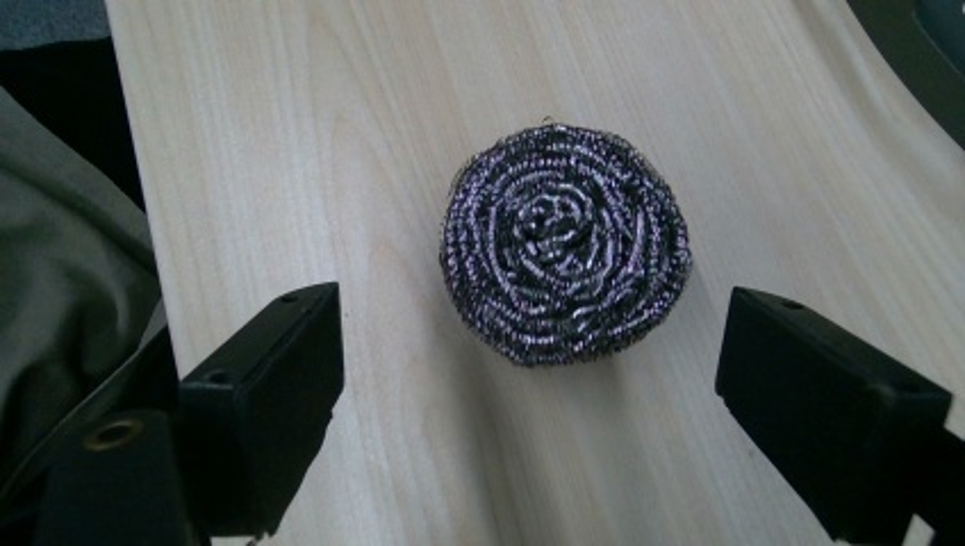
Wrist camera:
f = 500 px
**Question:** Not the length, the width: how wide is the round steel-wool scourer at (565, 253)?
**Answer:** 5.5 centimeters wide.

